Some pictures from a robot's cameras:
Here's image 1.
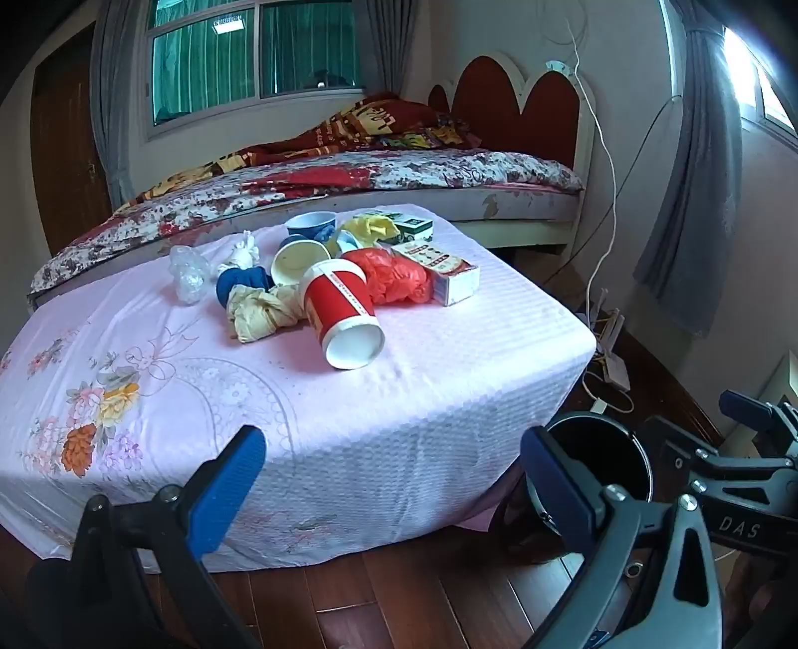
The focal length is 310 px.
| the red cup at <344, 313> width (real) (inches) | 2 |
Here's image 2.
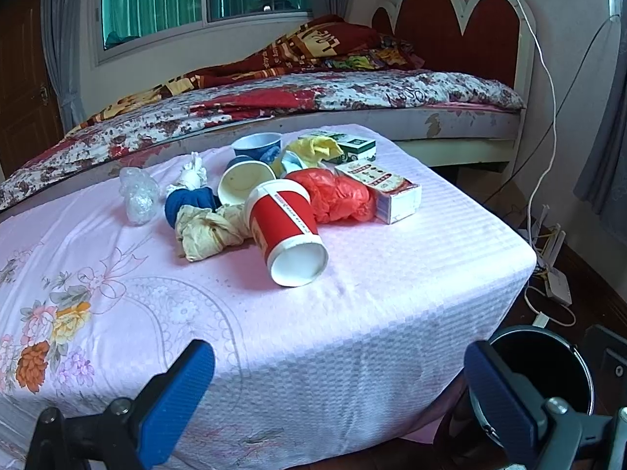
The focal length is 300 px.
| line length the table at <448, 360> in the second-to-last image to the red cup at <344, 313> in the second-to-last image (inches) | 4 |
